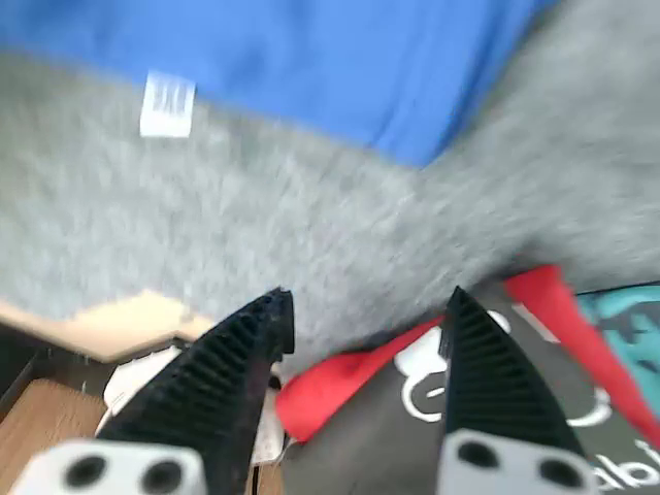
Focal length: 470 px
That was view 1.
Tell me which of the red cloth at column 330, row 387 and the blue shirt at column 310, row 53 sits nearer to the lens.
the blue shirt
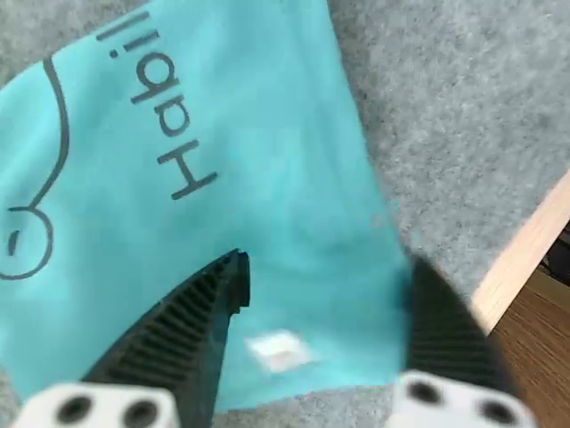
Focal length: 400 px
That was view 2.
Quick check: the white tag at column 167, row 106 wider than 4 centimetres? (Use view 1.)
no
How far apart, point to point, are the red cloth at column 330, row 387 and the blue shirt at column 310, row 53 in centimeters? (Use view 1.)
about 14.1 centimetres
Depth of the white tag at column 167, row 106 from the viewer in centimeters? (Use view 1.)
about 17.2 centimetres
